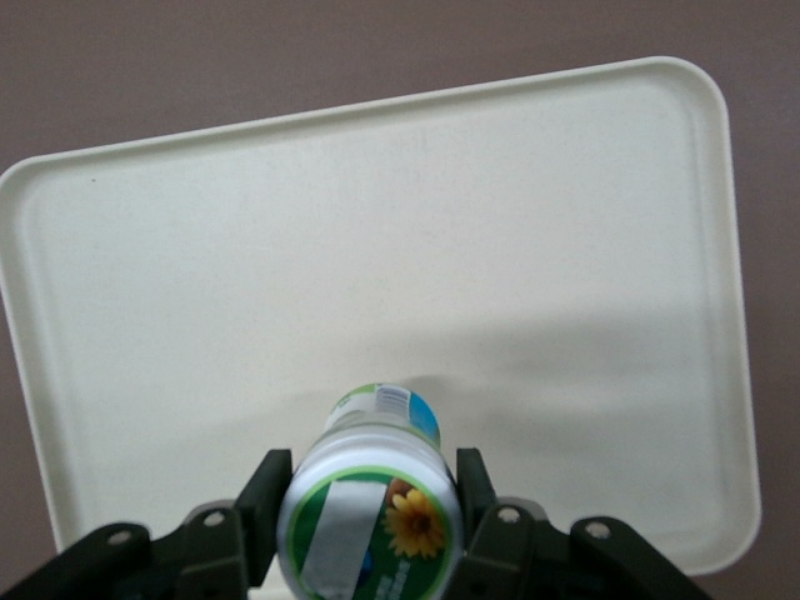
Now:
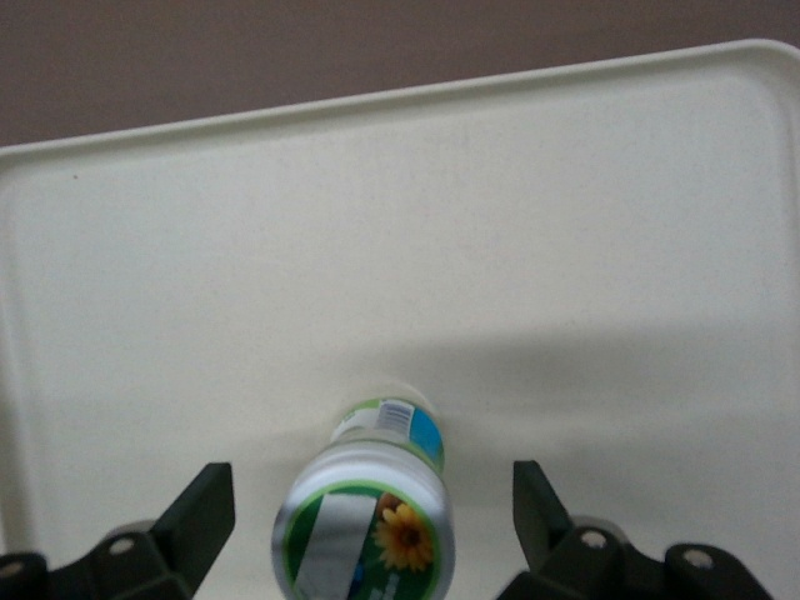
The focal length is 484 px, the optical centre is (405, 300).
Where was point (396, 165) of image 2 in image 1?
[366, 165]
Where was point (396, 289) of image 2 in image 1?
[369, 270]
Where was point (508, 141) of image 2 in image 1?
[459, 143]
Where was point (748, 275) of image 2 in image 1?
[660, 252]
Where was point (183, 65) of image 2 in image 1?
[182, 83]
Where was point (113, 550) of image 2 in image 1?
on the gripper
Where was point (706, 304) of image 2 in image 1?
[627, 277]
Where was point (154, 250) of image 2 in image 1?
[163, 242]
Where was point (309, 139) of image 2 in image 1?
[292, 144]
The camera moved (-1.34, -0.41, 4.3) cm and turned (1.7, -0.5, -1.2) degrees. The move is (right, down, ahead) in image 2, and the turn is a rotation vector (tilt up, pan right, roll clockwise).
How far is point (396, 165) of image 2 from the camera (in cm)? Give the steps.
Match in image 1: (366, 165)
Lens distortion: small
Corrected for the turn = (366, 165) rotated by (-1.7, 0.5, 1.2) degrees = (373, 180)
Disparity in x = 373 - 396 = -23 px
Pixels from centre = 373 - 405 = -32 px
Depth = (focal length * move right - pixels from centre * move ahead) / disparity = (484 * (-1.34) - (-32) * 4.3) / (-23) = (-648.56 - (-137.6)) / (-23) = -510.96 / (-23) = 22.2 cm
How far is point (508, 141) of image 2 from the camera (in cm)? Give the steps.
Match in image 1: (459, 143)
Lens distortion: small
Corrected for the turn = (459, 143) rotated by (-1.7, 0.5, 1.2) degrees = (466, 160)
Disparity in x = 466 - 508 = -42 px
Pixels from centre = 466 - 405 = 61 px
Depth = (focal length * move right - pixels from centre * move ahead) / disparity = (484 * (-1.34) - 61 * 4.3) / (-42) = (-648.56 - 262.3) / (-42) = -910.86 / (-42) = 21.7 cm
